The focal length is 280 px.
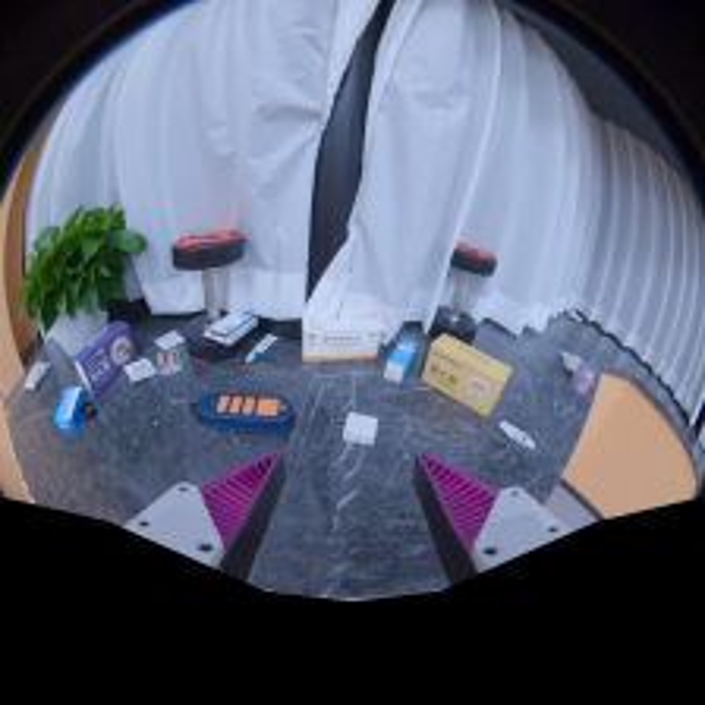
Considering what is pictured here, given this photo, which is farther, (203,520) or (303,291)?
(303,291)

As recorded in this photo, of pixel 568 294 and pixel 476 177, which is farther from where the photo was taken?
pixel 568 294

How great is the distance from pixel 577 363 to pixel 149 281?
135.0cm

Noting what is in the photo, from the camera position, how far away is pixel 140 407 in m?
0.41

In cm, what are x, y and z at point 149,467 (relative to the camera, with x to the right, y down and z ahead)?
(-32.8, 18.7, 31.9)

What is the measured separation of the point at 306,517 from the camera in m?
0.32

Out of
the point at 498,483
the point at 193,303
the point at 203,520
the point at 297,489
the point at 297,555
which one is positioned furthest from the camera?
the point at 193,303

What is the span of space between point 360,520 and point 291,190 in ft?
1.91

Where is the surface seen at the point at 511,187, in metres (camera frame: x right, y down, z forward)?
(0.439, -0.455, 0.562)

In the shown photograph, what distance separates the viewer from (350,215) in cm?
53.7

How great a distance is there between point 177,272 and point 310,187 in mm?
399

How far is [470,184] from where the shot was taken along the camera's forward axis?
509 mm

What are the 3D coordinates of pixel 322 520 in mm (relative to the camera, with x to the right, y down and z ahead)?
(-41, 228, 319)

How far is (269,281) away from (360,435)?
39.1 centimetres

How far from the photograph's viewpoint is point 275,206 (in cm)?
48.4

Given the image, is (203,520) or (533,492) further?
(533,492)

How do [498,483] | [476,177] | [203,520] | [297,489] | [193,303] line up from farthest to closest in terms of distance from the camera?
[193,303]
[476,177]
[498,483]
[297,489]
[203,520]

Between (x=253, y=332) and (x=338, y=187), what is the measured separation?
0.41 metres

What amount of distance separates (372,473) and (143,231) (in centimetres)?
71.6

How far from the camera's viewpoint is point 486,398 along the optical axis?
1.647 feet

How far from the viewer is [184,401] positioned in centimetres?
45.7

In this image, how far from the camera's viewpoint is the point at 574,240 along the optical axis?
0.90m

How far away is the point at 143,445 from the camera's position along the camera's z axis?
13.70 inches
